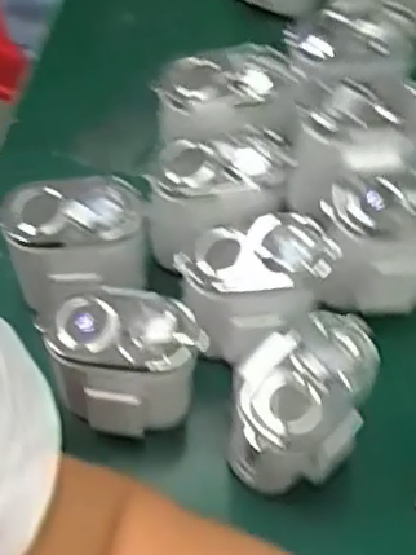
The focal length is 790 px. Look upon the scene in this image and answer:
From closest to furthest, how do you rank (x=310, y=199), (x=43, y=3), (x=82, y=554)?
(x=82, y=554) < (x=310, y=199) < (x=43, y=3)

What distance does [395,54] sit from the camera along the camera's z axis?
1.467 feet

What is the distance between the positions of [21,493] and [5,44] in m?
0.760

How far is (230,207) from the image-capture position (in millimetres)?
394

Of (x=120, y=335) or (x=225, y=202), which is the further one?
(x=225, y=202)

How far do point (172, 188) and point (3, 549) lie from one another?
207 mm

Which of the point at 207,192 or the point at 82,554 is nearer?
the point at 82,554

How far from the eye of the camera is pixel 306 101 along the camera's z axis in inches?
16.91

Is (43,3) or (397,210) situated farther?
(43,3)

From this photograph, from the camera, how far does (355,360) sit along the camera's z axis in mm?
355

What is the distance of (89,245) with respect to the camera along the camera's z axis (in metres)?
0.378

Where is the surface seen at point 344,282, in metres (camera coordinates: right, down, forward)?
(0.069, 0.003, 0.410)

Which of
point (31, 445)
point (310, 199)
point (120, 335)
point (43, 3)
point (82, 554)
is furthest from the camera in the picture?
point (43, 3)

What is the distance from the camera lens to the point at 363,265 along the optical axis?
40.1 centimetres

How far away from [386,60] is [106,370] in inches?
9.18

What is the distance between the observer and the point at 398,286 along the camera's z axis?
1.374ft

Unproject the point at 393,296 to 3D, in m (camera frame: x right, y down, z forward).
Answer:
(0.097, 0.011, 0.425)

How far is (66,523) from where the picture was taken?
30.0 cm

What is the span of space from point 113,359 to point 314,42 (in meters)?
0.216

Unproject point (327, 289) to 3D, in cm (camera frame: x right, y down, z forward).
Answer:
(6.1, 0.6, 41.3)

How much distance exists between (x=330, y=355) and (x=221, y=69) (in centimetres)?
17.3

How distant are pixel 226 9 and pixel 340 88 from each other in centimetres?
19.5

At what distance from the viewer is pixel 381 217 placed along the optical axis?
1.273 feet
